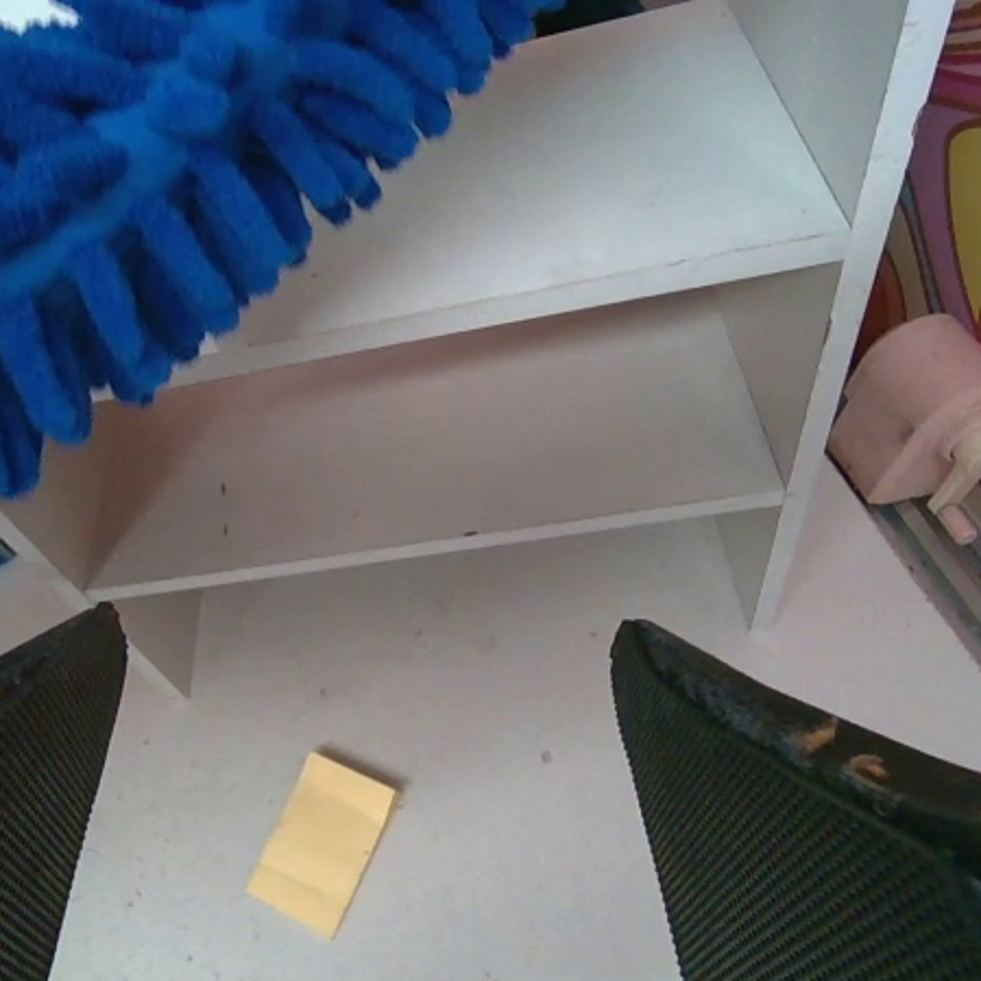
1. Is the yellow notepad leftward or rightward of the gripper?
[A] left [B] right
A
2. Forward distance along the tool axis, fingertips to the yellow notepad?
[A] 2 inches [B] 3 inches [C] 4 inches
B
